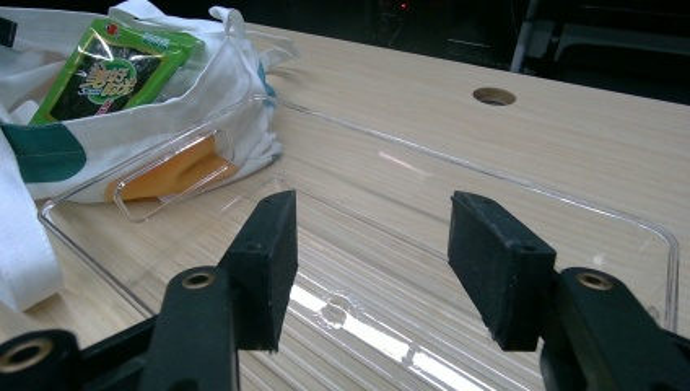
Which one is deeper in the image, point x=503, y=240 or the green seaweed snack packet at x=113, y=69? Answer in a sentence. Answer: Of the green seaweed snack packet at x=113, y=69 and point x=503, y=240, the one sitting further away is the green seaweed snack packet at x=113, y=69.
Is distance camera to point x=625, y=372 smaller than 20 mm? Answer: No.
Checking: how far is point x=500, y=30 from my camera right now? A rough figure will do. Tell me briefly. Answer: The camera sees point x=500, y=30 at a depth of 1858 mm.
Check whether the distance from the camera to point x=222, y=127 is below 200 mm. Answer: No.
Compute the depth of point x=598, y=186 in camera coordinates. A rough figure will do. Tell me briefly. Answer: Along the camera's viewing axis, point x=598, y=186 is 292 mm out.
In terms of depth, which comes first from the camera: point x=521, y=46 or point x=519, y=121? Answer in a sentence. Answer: Of the two, point x=521, y=46 and point x=519, y=121, the one nearest the camera is point x=519, y=121.
